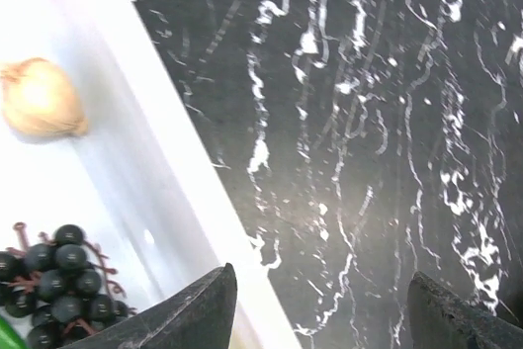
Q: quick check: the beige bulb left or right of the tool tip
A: Left, judging by the image.
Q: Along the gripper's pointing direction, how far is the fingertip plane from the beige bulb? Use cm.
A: Roughly 15.1 cm ahead of the tips.
